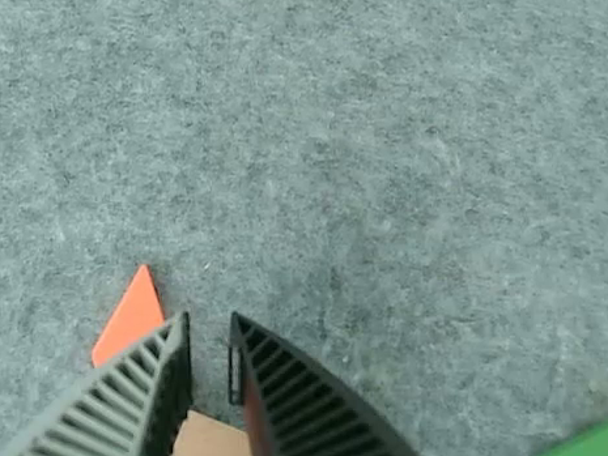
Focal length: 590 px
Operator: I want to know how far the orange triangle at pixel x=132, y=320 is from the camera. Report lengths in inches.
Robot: Around 7.2 inches.
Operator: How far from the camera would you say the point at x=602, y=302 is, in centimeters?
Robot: Around 23.2 centimeters.
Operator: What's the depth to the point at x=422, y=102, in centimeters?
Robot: Around 25.6 centimeters.
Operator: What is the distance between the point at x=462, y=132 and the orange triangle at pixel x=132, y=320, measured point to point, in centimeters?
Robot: Around 15.5 centimeters.
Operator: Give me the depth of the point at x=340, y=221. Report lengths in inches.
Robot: Around 8.8 inches.
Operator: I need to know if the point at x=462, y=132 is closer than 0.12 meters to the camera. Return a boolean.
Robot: False
